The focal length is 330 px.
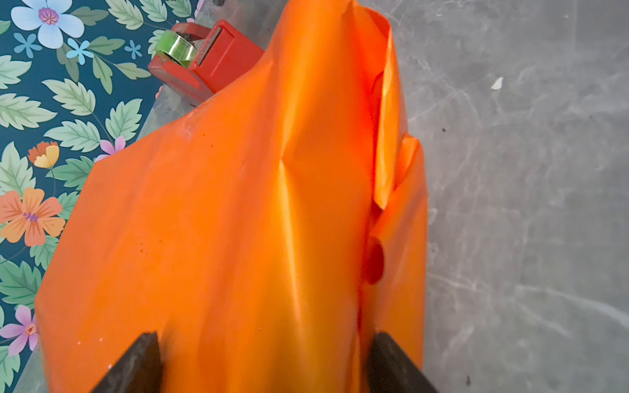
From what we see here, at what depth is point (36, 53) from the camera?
40.1 centimetres

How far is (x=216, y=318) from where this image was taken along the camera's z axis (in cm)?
8.1

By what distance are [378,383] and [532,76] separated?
135 mm

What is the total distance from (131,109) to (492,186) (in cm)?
53.6

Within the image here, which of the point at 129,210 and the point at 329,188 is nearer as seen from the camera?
the point at 329,188

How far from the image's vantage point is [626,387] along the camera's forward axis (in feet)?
0.335

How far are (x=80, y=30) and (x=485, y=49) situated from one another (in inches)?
21.85

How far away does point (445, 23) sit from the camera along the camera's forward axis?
191 millimetres

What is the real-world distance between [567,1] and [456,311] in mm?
134

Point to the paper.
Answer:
(248, 225)

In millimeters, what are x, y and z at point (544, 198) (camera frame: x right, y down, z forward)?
(80, 0, 129)

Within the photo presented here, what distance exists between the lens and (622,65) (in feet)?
0.435

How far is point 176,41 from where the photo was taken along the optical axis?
0.278 m

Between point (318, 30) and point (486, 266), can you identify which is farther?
point (486, 266)

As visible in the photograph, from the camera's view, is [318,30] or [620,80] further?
[620,80]

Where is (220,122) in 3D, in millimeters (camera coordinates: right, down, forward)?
(-39, -28, 127)

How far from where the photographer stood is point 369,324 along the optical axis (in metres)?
0.083

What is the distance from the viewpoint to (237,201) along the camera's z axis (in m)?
0.095
